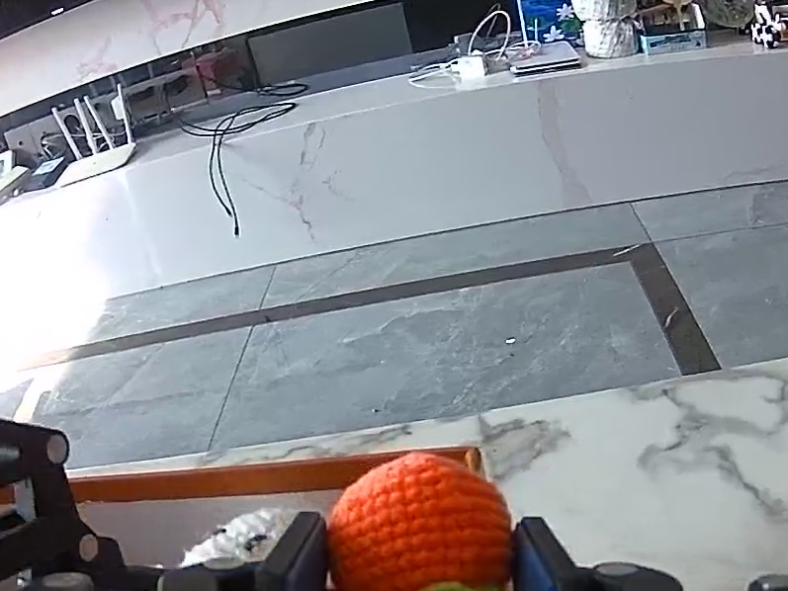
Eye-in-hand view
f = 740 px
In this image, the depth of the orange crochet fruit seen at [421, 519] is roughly 11.5 cm.
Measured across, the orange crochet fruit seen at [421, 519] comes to 3.0 cm.
